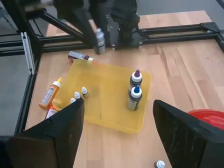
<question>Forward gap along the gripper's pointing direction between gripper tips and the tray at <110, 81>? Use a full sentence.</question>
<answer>Looking down the gripper's axis, the fingertips are behind the tray at <110, 81> by 404 millimetres.</answer>
